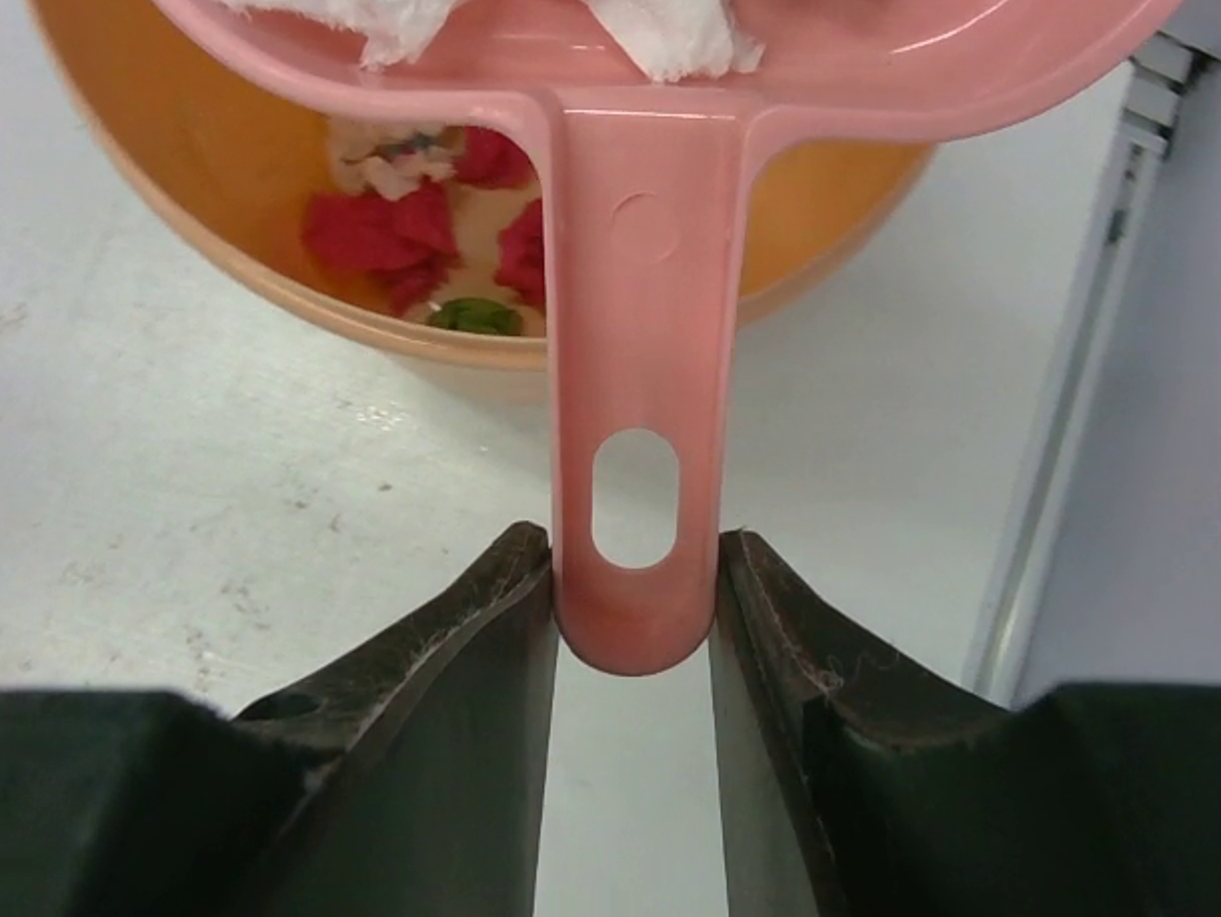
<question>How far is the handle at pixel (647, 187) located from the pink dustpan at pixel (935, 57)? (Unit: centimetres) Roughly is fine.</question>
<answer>5 cm</answer>
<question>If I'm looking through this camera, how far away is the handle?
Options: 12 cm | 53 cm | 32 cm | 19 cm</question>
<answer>12 cm</answer>
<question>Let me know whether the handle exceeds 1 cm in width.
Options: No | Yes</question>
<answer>Yes</answer>
